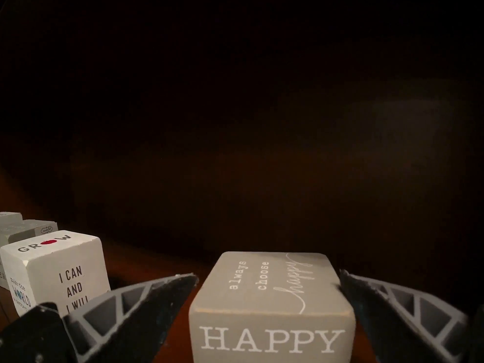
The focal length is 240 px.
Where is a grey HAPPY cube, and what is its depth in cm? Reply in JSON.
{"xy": [270, 355], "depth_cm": 9.7}
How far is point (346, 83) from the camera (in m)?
0.257
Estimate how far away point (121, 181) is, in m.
0.480
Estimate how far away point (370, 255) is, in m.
0.280
